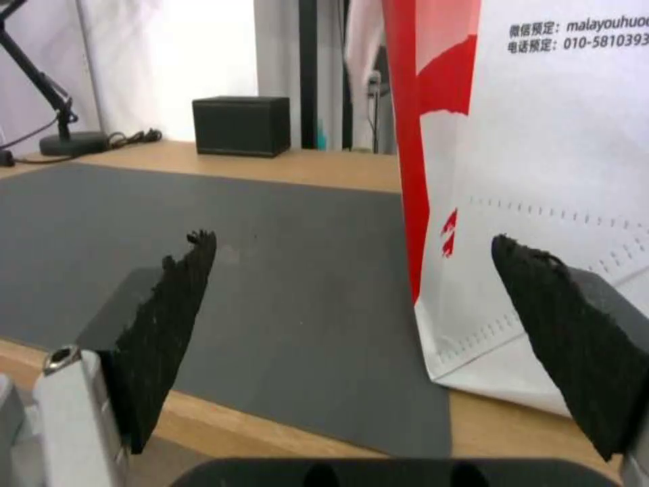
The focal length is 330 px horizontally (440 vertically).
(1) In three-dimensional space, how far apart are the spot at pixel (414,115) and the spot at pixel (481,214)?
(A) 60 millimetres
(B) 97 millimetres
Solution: (A)
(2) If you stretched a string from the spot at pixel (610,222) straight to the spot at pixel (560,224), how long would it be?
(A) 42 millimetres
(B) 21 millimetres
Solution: (B)
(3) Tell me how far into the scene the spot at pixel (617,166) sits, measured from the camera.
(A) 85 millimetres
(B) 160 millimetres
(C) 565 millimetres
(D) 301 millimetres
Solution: (B)
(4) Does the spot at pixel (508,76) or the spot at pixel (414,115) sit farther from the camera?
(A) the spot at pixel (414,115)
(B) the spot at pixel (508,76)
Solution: (A)
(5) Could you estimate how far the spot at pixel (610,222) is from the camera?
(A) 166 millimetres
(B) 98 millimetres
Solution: (A)
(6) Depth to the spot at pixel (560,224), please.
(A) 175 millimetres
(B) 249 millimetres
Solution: (A)
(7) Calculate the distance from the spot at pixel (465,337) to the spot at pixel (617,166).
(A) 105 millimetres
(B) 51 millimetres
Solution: (A)
